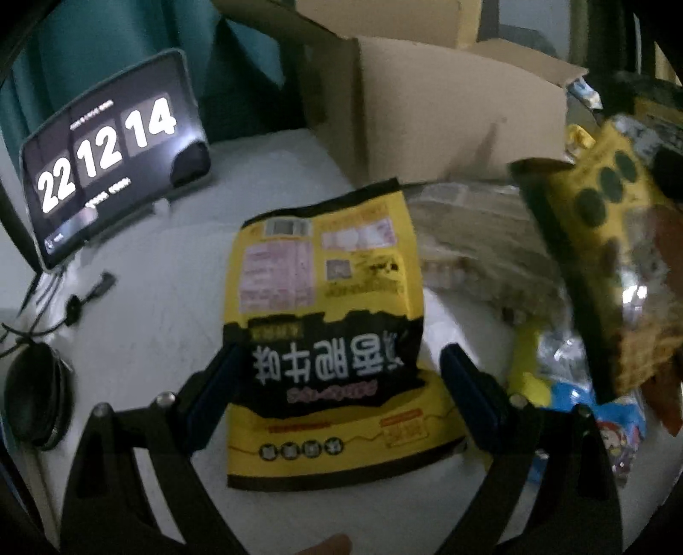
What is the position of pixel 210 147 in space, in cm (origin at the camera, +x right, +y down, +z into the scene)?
(-19.0, -18.8, 31.7)

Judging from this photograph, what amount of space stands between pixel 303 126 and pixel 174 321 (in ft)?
1.098

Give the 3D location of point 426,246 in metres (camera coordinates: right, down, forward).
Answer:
(0.047, -0.016, 0.137)

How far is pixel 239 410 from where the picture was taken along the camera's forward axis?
0.099m

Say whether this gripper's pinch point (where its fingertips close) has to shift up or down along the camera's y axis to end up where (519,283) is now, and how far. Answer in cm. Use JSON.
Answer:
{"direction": "up", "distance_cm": 3.1}

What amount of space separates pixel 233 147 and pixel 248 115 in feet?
0.169

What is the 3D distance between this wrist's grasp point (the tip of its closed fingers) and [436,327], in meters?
0.053

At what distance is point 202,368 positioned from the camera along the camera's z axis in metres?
0.121

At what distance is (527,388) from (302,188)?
0.725 feet

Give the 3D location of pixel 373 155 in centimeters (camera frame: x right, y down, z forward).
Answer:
(2.1, -7.6, 15.2)

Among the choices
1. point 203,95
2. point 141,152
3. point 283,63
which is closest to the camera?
point 141,152

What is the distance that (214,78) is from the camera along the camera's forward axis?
0.230 meters

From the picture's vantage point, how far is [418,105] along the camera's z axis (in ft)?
0.458

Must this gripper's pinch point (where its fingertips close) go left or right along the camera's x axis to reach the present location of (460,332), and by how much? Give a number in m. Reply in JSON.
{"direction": "right", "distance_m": 0.066}

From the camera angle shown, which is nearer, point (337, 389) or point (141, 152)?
point (337, 389)

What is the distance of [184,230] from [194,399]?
0.171 meters

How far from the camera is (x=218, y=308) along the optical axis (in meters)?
0.145

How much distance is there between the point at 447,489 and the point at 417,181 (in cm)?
18.2

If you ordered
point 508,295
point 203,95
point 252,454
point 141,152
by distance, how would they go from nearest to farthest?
point 252,454 < point 508,295 < point 141,152 < point 203,95

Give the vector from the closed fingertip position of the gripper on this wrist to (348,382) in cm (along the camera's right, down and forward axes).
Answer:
(0.4, 0.7, -3.3)

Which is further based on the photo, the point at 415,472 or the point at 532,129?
the point at 532,129

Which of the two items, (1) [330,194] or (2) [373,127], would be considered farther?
(1) [330,194]

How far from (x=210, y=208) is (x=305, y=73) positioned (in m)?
0.203

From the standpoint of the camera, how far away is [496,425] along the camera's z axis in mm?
59

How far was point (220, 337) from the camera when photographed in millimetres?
133

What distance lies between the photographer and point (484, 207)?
13.8cm

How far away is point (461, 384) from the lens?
0.276ft
